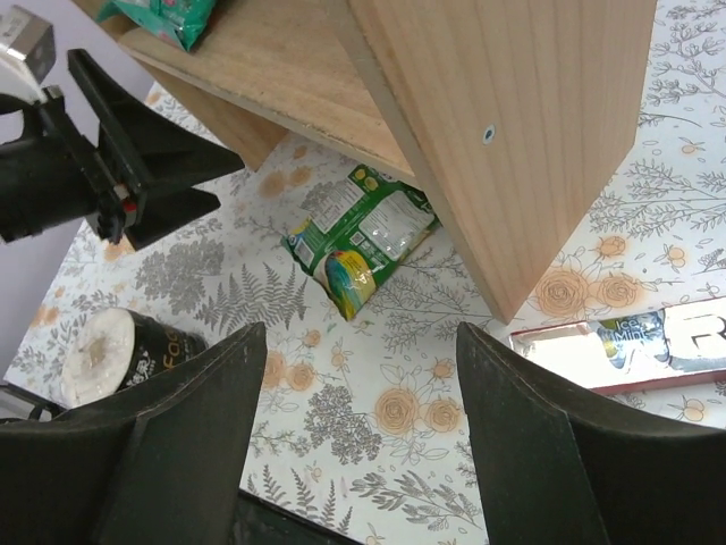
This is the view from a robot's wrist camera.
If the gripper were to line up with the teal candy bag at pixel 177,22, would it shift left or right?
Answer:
left
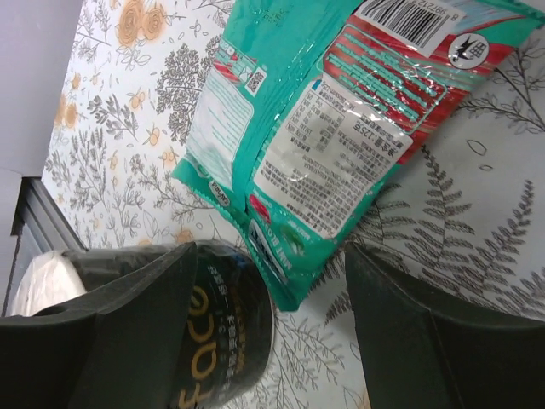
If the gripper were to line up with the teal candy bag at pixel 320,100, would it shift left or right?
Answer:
right
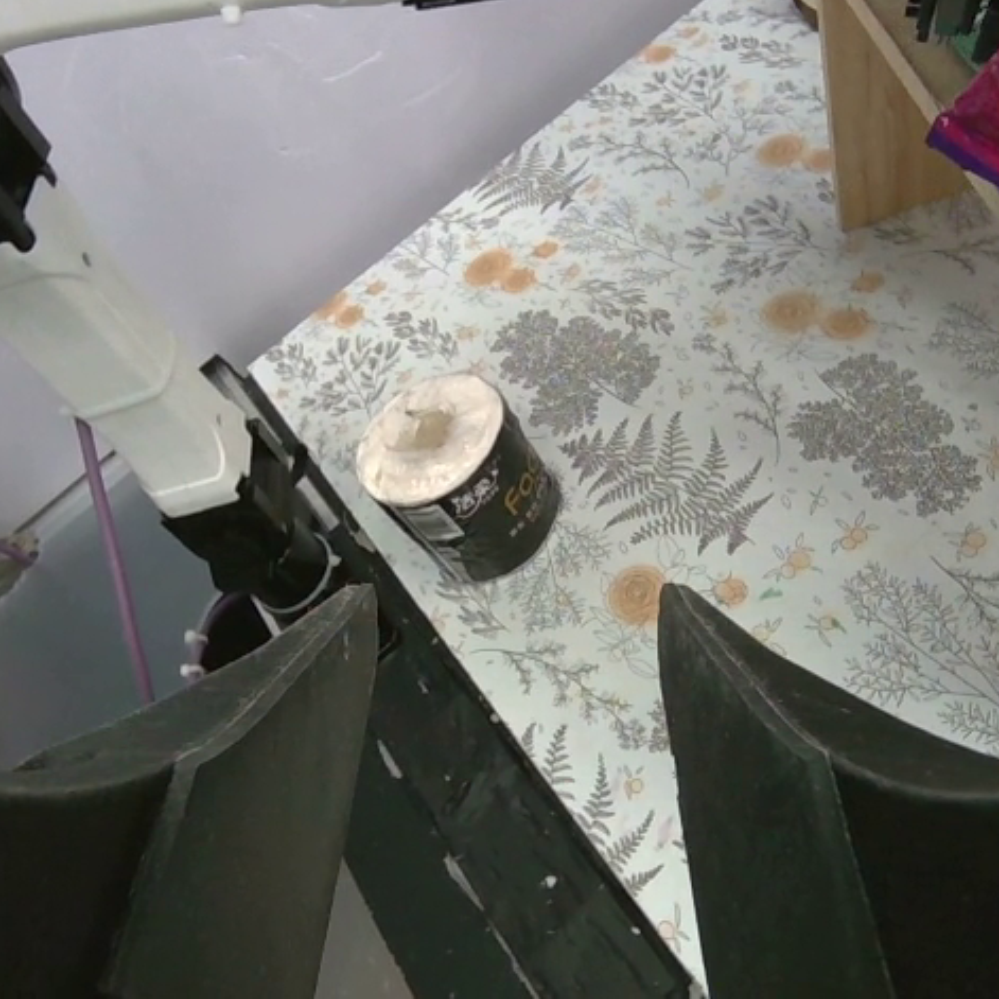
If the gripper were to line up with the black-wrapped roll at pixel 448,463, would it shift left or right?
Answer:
left
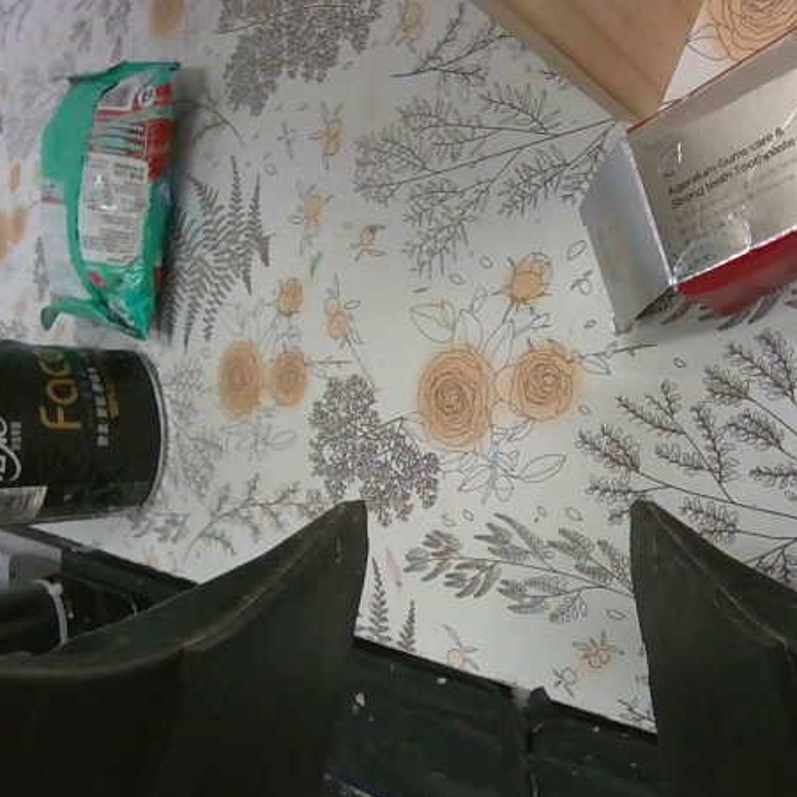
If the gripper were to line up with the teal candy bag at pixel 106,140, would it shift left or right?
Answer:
left
